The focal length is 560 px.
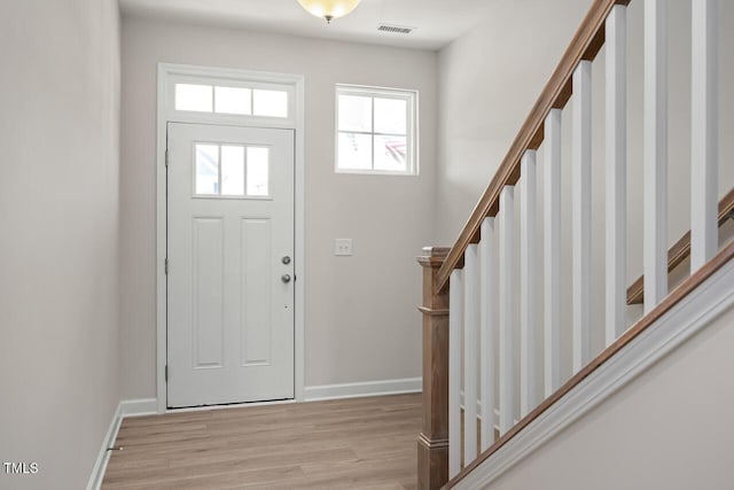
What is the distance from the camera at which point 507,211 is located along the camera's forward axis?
1.69 meters

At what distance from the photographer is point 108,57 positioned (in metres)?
2.96

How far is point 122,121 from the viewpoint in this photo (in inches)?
145

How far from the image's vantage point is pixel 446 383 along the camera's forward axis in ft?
7.06

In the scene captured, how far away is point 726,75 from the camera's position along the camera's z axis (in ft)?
6.86

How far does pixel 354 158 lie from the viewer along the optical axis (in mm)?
4258

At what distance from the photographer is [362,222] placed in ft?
13.8

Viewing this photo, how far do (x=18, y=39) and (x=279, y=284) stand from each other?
2788mm

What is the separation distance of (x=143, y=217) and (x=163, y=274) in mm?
403

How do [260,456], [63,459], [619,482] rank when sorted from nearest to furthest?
[619,482]
[63,459]
[260,456]

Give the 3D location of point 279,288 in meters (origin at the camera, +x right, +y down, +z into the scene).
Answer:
(-0.63, 0.31, 3.99)

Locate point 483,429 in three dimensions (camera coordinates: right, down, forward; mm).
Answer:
(381, 604, 1830)

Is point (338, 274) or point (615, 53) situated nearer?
point (615, 53)

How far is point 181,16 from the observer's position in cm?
366

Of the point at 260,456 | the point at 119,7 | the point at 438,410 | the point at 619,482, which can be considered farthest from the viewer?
the point at 119,7

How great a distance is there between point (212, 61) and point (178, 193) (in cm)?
94

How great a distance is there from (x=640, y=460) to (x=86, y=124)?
2233 millimetres

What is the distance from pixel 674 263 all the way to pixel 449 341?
0.86 meters

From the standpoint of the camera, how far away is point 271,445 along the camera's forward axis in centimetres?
313

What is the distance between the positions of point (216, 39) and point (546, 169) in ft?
9.94

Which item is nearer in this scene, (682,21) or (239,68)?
(682,21)

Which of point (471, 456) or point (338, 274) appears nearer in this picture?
point (471, 456)

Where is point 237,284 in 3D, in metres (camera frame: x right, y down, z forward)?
(-0.90, 0.27, 3.90)
